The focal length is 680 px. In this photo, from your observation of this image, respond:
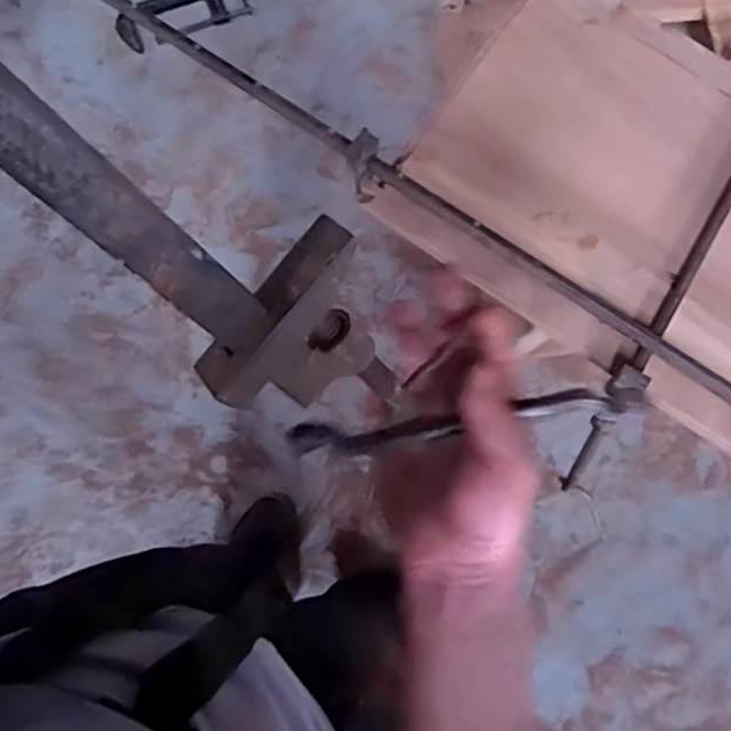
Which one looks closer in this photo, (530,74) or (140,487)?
(530,74)

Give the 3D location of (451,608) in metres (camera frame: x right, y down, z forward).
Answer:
(0.045, 0.119, 0.368)

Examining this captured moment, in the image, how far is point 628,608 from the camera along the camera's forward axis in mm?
1282

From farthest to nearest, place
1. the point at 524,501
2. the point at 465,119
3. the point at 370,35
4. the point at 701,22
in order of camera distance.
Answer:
the point at 370,35 → the point at 701,22 → the point at 465,119 → the point at 524,501

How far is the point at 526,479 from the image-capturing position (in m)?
0.358

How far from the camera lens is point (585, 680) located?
1.281 metres

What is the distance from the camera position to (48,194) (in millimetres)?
201

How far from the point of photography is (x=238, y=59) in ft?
4.643

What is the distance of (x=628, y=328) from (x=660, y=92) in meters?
0.268

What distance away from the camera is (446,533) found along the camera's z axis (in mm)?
367

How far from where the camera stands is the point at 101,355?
4.696ft

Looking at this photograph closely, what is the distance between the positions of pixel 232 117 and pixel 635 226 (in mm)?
1088

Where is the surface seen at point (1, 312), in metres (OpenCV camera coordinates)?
(-0.714, -0.116, 1.392)

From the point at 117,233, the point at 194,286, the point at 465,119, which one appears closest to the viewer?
the point at 117,233

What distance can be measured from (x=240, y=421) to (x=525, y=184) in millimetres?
870

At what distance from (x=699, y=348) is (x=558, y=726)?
920 millimetres

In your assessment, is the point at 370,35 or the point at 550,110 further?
the point at 370,35

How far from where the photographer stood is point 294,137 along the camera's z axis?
4.833 ft

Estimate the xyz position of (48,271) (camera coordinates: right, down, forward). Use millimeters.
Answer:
(-635, -198, 1399)

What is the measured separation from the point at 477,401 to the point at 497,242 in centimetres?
26.3

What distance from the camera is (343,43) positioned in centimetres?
140.4

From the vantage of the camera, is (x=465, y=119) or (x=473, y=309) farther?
(x=465, y=119)

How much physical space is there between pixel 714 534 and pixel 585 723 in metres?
0.392
